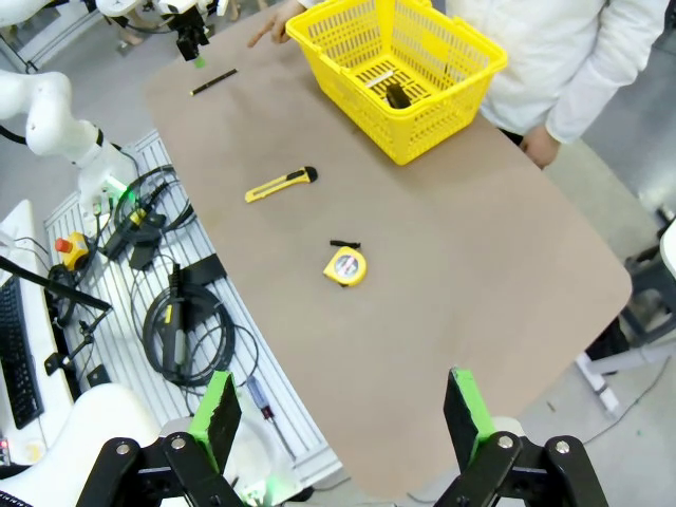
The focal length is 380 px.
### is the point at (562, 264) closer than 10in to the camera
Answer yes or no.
No

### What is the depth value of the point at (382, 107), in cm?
The camera is 52.3cm from the point at (382, 107).

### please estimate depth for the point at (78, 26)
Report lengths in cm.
295.3cm from the camera.

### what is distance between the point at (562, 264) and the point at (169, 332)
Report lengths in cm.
About 77.2cm, straight-line.

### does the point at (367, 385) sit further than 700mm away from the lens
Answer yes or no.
No

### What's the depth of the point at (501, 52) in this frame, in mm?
The depth is 530mm.

